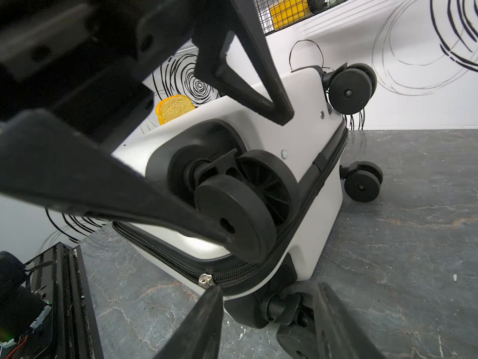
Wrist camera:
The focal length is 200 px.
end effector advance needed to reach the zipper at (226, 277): 0.05 m
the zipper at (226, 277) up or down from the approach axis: down
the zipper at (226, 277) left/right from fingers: left 0.03 m
